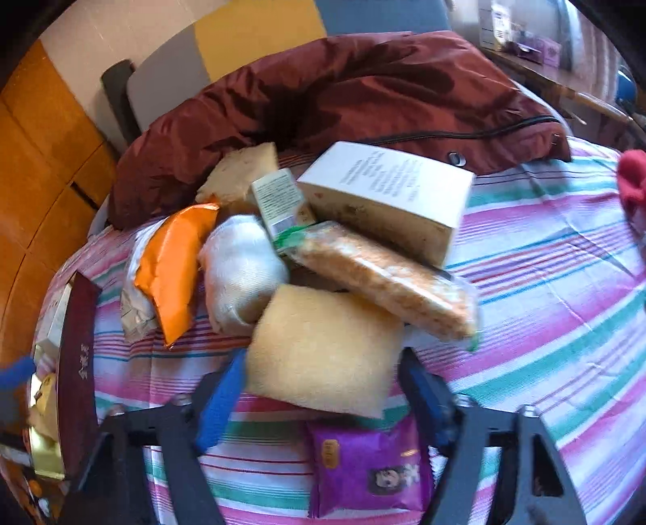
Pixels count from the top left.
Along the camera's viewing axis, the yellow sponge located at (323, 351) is 10.3 cm out.
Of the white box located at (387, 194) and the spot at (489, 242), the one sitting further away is the spot at (489, 242).
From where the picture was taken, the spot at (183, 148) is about 19.9 cm away.
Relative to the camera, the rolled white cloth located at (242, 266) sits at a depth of 13.3 cm.
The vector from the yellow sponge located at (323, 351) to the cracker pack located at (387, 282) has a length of 4.0 cm.
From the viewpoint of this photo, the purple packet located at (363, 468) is 8.2 cm away.
